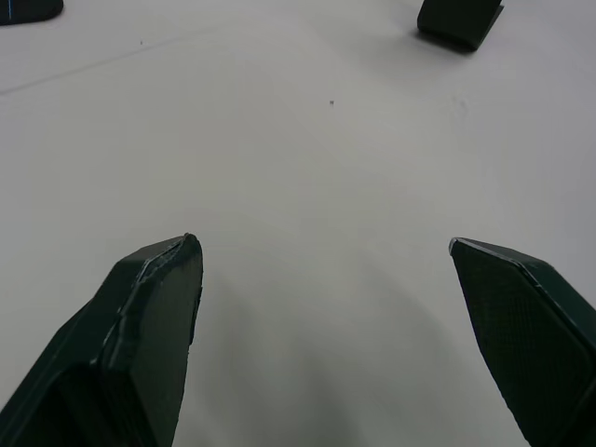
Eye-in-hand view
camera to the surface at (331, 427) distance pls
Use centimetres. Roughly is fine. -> Its depth is about 12 centimetres.
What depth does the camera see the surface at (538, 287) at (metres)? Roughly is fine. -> Somewhere near 0.07 metres.
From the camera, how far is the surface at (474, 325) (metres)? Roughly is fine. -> The camera is 0.09 metres from the surface at (474, 325).
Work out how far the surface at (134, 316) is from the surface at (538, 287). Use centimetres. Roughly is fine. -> Around 7 centimetres, point to point.
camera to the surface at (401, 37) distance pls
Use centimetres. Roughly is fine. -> Depth: 30 centimetres.
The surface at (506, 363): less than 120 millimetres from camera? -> Yes.
